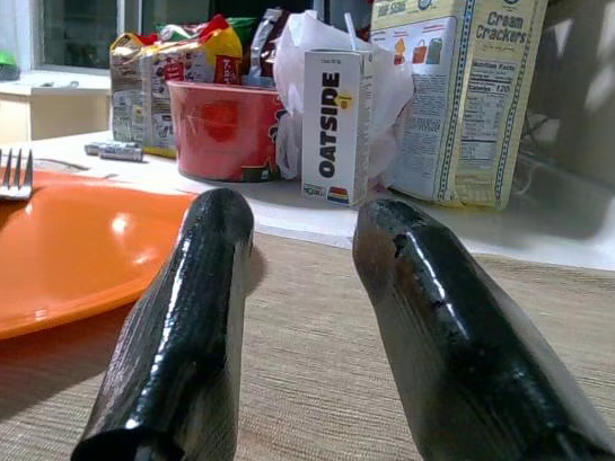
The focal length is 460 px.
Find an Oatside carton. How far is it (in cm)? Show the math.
Pixel: (337, 77)
Edge pixels: (334, 201), (339, 50)
Size in pixels = √((339 - 334)² + (201 - 50)²) = 151 px
Actual size ≈ 11.5 cm
Depth = focal length · actual size / size in pixels = 460 · 11.5 / 151 = 35.0 cm
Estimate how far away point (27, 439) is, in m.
0.108
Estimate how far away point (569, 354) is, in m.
0.163
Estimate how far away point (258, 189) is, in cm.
39.0
